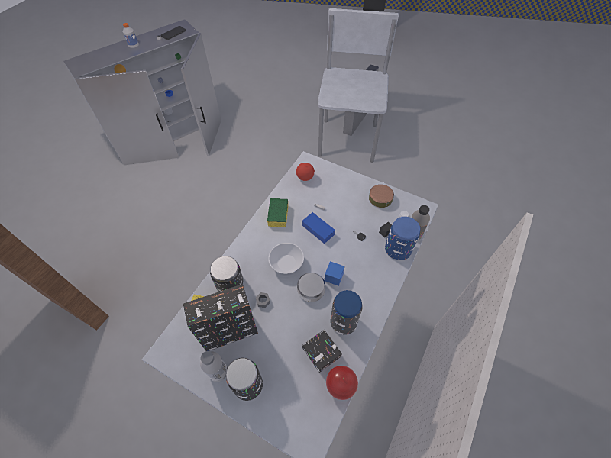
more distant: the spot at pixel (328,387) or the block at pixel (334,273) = block at pixel (334,273)
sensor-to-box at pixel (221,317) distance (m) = 0.92
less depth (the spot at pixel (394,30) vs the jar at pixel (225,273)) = jar at pixel (225,273)
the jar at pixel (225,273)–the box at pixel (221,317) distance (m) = 0.20
